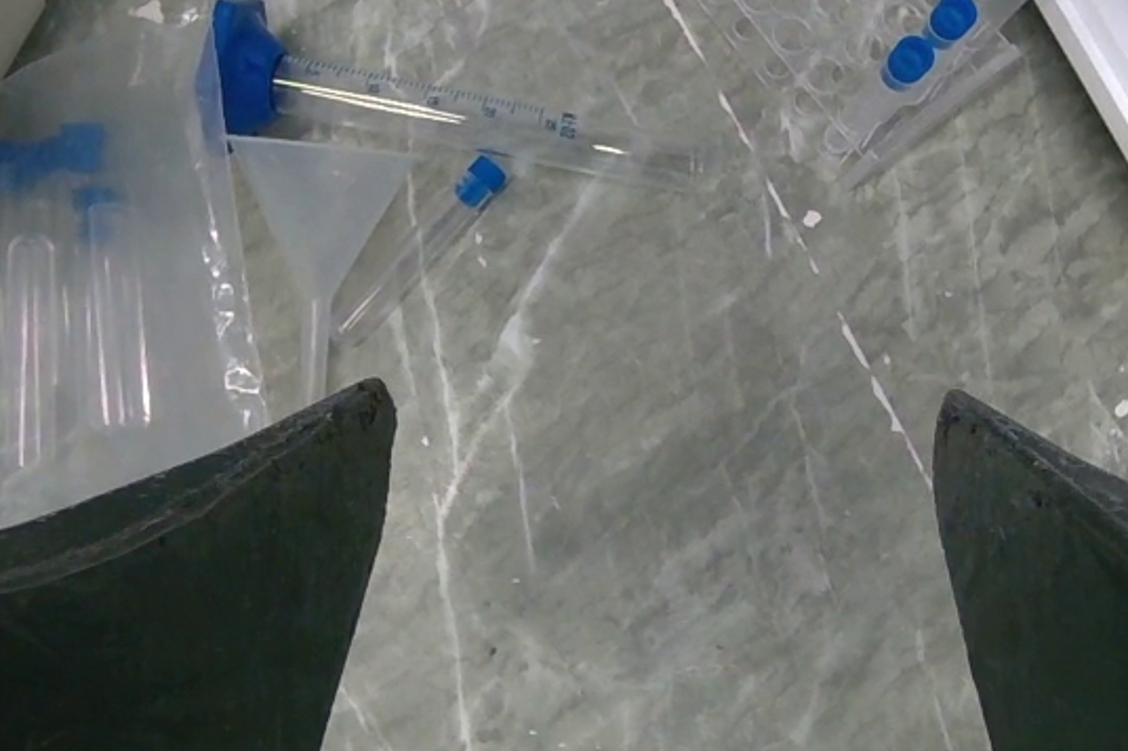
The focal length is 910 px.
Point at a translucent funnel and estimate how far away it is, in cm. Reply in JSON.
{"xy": [320, 184], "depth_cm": 32.5}
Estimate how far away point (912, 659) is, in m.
0.326
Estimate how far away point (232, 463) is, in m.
0.104
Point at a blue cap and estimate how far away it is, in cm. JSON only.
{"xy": [247, 49], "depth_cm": 29.7}
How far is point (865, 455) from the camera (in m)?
0.338
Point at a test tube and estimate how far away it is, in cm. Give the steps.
Location: (482, 184)
Endpoints: (336, 337), (498, 166)
Size in the image = √((498 − 336)² + (337 − 166)²) = 236 px
Actual size ≈ 8.4 cm
Depth = focal length × actual size / size in the image = 910 × 8.4 / 236 = 32.4 cm
